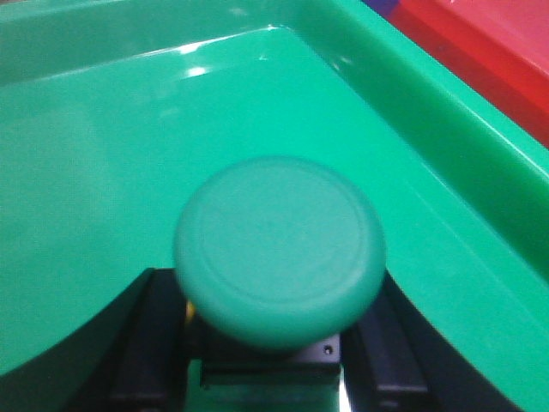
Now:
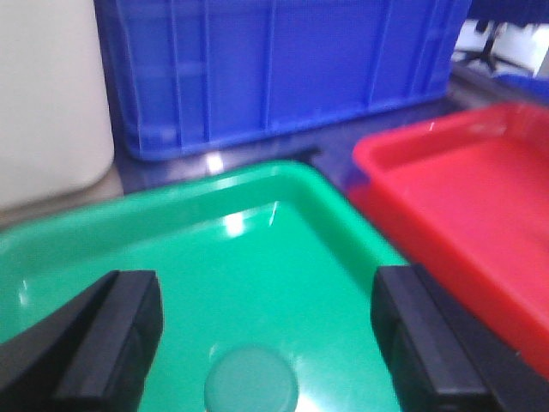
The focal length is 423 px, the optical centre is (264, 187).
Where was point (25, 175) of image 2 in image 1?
out of view
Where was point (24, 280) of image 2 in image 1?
out of view
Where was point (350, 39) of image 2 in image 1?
out of view
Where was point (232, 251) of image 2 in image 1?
[207, 91]
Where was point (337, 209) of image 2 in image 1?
[367, 23]
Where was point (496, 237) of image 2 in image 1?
out of view
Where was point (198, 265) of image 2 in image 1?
[154, 111]
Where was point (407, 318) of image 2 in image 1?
on the gripper
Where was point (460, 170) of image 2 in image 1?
out of view
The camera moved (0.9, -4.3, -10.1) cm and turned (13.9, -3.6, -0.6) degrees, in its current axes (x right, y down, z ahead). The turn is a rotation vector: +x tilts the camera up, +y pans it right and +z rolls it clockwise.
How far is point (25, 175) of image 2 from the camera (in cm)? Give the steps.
Match in image 1: out of view, so can't triangulate
Estimated depth ~ 34.1 cm
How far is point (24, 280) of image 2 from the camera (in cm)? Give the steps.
Match in image 1: out of view, so can't triangulate
Estimated depth ~ 29.0 cm
